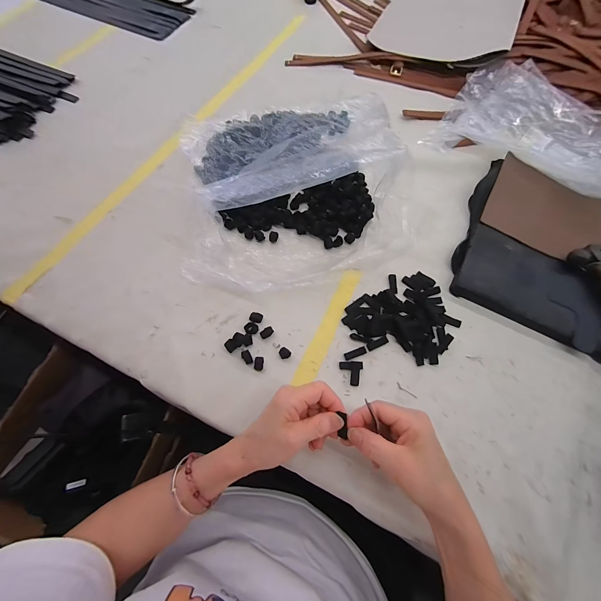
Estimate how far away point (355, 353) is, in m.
0.350
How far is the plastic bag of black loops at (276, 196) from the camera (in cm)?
41.7
